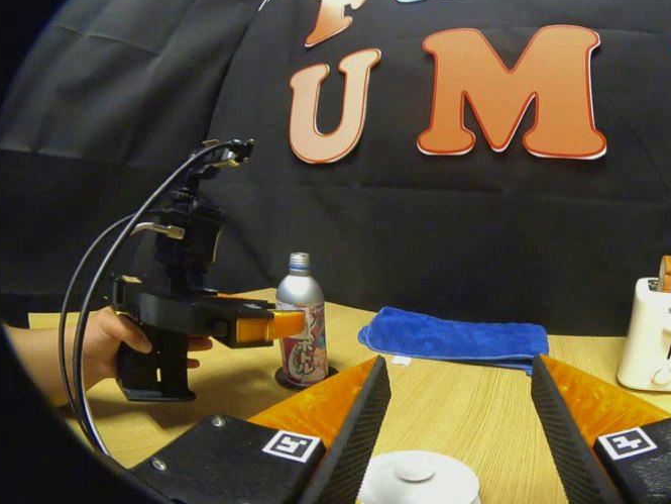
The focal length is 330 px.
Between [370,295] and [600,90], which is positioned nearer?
[600,90]

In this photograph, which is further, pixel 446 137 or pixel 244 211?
pixel 244 211

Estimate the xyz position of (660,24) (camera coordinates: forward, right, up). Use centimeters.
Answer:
(21.3, 55.7, 50.6)

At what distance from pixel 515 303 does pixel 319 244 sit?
49.0 centimetres

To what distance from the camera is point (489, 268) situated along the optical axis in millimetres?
566

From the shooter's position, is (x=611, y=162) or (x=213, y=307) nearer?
(x=213, y=307)

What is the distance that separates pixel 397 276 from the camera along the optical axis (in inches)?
27.59

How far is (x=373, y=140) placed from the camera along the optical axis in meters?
0.680

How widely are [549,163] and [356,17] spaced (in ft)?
2.347

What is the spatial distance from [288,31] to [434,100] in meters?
0.705

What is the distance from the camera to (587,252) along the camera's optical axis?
437 mm

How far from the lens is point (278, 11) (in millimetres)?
925

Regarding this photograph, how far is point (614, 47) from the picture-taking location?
1.003 ft

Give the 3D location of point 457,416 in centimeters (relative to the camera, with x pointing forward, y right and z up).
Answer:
(32.8, 12.5, -23.2)

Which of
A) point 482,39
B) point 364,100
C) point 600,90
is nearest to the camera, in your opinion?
point 600,90

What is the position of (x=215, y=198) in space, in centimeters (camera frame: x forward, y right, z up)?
(106.0, -43.1, 18.9)

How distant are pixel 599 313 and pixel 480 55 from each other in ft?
2.123

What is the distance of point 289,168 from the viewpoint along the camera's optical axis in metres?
0.857

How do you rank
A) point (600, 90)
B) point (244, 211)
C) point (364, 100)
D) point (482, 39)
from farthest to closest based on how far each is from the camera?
point (244, 211)
point (364, 100)
point (482, 39)
point (600, 90)

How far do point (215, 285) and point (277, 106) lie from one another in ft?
2.276

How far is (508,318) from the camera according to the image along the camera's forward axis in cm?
56.2

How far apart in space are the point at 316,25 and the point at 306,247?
2.543 ft

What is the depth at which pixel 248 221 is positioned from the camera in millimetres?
985
